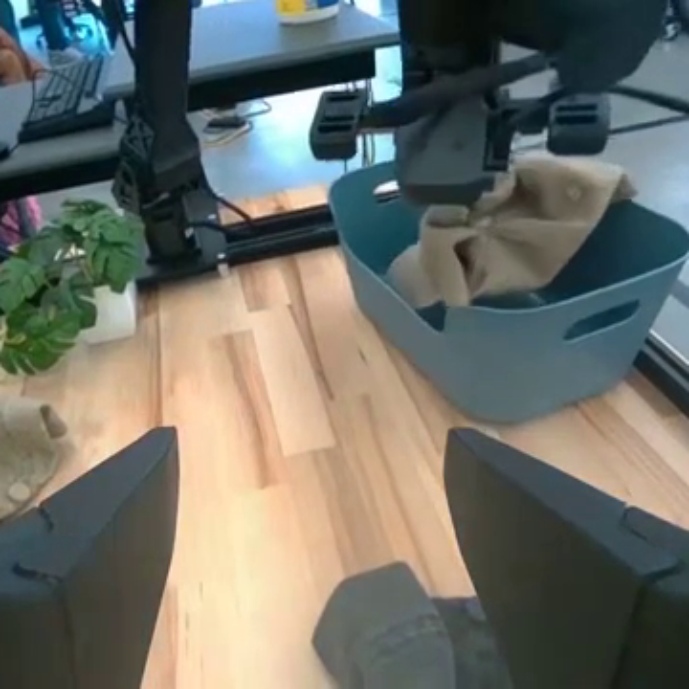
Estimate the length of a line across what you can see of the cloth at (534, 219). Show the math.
Physical size ≈ 18.1 cm
Edge pixels: (400, 293), (622, 172)
Size in the image = √((622 − 400)² + (293 − 172)²) = 253 px
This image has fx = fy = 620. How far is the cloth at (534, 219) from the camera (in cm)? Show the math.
Distance from the camera = focal length × physical size / size in the image = 620 × 18.1 / 253 = 44.4 cm
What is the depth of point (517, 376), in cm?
41.9
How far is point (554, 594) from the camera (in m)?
0.07
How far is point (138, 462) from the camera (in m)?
0.09
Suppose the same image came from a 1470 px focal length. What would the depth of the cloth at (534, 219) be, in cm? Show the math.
Distance from the camera = focal length × physical size / size in the image = 1470 × 18.1 / 253 = 105.2 cm
